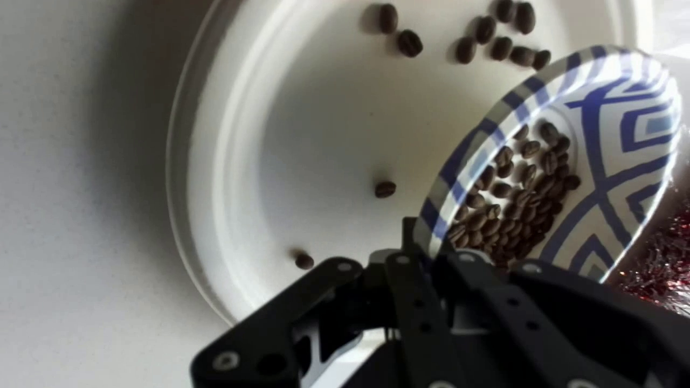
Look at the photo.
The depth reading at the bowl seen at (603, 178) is 18 cm.
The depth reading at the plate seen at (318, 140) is 15 cm.
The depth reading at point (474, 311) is 11 cm.
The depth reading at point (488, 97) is 18 cm.
